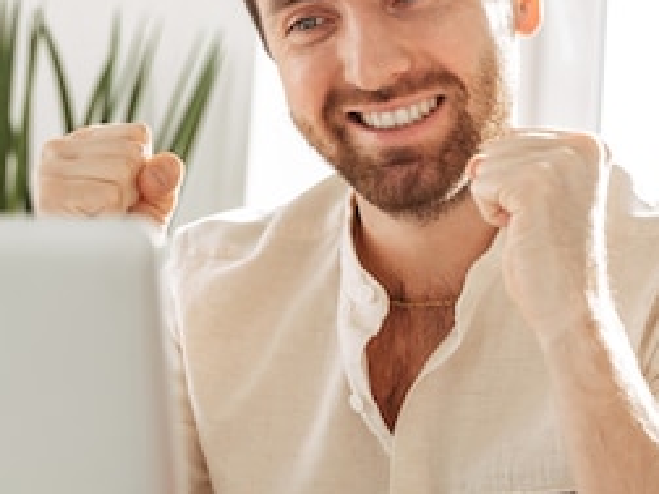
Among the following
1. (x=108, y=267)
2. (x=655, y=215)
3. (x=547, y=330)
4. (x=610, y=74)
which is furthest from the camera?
(x=610, y=74)

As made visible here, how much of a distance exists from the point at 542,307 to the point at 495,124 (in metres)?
0.42

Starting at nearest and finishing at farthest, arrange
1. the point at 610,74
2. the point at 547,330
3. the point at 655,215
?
the point at 547,330, the point at 655,215, the point at 610,74

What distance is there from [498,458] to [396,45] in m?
0.41

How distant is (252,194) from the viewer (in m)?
2.71

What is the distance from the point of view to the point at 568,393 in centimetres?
146

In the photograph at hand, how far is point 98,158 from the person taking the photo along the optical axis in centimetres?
174

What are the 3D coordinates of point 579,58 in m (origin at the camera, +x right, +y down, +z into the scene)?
(0.36, -0.27, 2.78)

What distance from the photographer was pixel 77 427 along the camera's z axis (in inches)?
30.3

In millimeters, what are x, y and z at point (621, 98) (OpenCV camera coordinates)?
(423, -217, 2785)

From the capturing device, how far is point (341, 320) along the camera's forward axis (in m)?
1.80

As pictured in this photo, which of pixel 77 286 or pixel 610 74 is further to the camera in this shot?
pixel 610 74

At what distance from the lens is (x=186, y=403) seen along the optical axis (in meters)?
1.88

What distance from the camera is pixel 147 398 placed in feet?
2.48

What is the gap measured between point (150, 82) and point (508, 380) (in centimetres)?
131

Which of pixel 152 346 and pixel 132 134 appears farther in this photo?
pixel 132 134

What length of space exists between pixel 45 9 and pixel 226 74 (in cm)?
37

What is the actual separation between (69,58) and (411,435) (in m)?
1.45

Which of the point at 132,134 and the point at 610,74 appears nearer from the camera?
the point at 132,134

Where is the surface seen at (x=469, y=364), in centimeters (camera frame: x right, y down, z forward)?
(12, 10, 170)

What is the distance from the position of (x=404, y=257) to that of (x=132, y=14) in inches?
46.2

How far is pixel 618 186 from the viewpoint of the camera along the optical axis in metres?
1.79

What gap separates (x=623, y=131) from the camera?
278 centimetres
